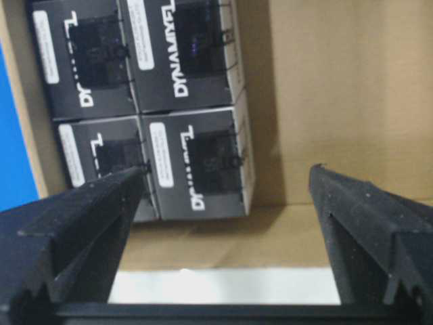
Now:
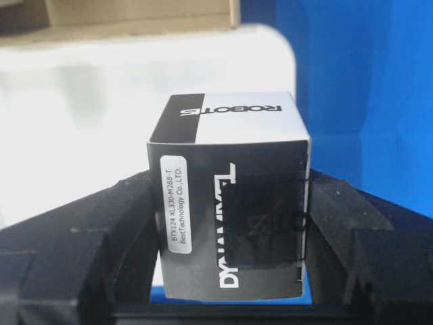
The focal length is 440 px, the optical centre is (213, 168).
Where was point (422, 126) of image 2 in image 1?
out of view
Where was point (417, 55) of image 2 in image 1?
out of view
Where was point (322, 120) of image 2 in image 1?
out of view
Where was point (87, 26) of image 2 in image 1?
[257, 217]
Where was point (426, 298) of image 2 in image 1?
on the gripper
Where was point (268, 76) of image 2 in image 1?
out of view
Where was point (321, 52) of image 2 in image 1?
out of view
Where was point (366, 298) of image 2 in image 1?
on the gripper
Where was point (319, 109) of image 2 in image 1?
out of view
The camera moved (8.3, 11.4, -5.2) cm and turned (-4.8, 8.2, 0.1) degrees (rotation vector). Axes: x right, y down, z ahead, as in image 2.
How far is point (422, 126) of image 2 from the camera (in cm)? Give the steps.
Same point in image 1: out of view, so can't triangulate
Estimated depth ≈ 37.1 cm
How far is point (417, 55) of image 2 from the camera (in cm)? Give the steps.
Same point in image 1: out of view, so can't triangulate
Estimated depth ≈ 34.6 cm
